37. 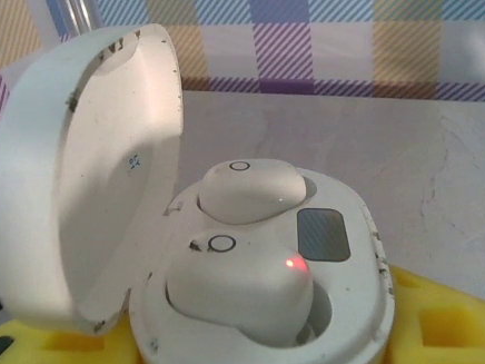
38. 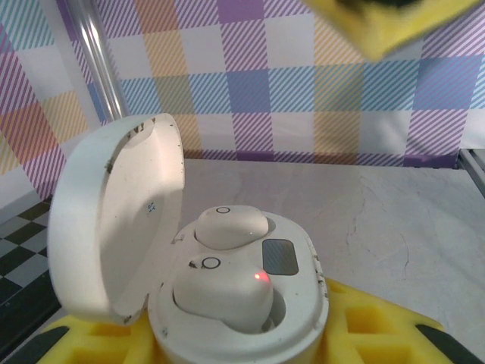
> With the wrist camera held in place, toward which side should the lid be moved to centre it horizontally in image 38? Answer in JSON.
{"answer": "right"}
